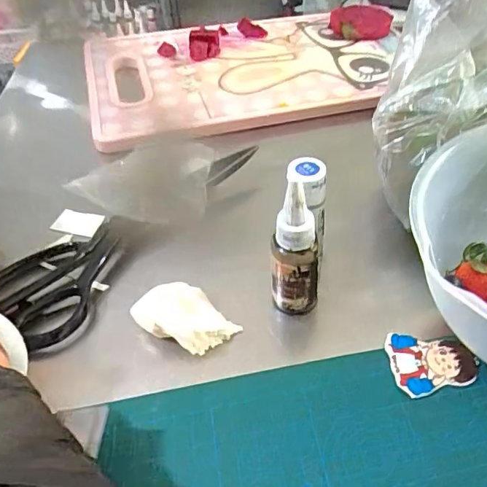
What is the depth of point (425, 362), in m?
0.281
